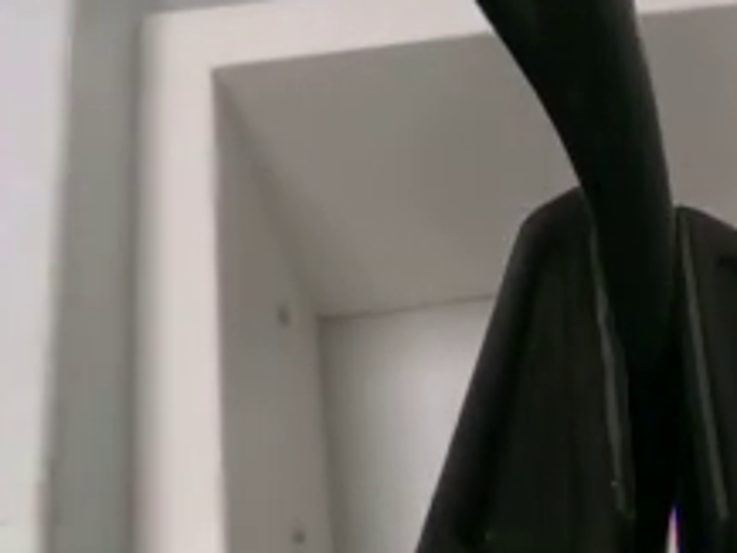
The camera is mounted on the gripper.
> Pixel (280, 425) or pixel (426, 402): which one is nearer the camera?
Pixel (280, 425)
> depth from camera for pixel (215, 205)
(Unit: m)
0.255 m
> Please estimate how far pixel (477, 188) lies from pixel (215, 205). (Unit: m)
0.088 m
